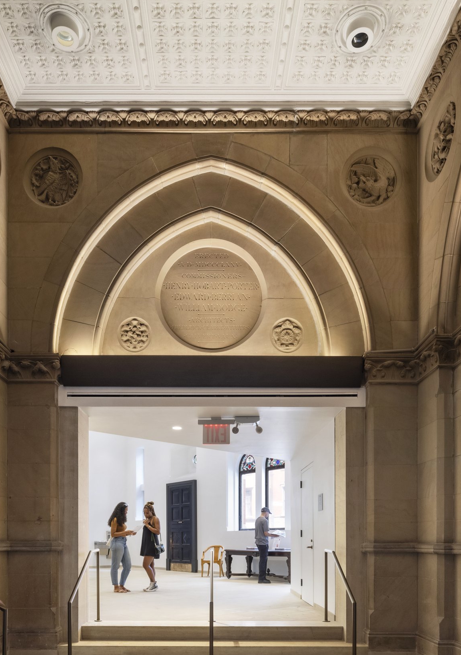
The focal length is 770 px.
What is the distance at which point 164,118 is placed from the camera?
9373 millimetres

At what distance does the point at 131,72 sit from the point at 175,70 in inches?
19.6

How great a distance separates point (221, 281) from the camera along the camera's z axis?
391 inches

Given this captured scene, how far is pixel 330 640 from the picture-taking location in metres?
8.60

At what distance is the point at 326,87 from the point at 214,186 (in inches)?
69.3

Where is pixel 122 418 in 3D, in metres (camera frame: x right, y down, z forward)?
(-1.49, 1.25, 10.62)

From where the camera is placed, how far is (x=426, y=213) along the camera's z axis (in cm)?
886

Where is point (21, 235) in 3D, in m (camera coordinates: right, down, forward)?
(-2.48, -1.09, 9.20)

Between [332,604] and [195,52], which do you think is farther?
[332,604]

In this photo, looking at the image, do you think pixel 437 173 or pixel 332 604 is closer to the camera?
pixel 437 173

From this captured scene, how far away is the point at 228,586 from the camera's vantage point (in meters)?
15.4

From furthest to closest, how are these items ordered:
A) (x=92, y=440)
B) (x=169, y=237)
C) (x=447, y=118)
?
(x=92, y=440)
(x=169, y=237)
(x=447, y=118)

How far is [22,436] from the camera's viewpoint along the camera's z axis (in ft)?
28.5

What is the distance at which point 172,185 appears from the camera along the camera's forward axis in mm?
9616

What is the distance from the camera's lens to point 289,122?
9.39 meters

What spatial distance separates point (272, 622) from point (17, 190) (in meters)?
5.98

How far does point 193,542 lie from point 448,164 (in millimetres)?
14428

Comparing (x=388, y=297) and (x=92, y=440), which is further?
(x=92, y=440)

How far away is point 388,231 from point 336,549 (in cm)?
384

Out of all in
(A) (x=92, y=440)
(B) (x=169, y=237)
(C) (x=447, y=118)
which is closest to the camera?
(C) (x=447, y=118)

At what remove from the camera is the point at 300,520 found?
13114 millimetres

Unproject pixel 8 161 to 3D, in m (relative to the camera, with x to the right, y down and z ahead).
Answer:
(-2.65, -1.99, 9.30)

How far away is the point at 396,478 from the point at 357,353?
1562 millimetres
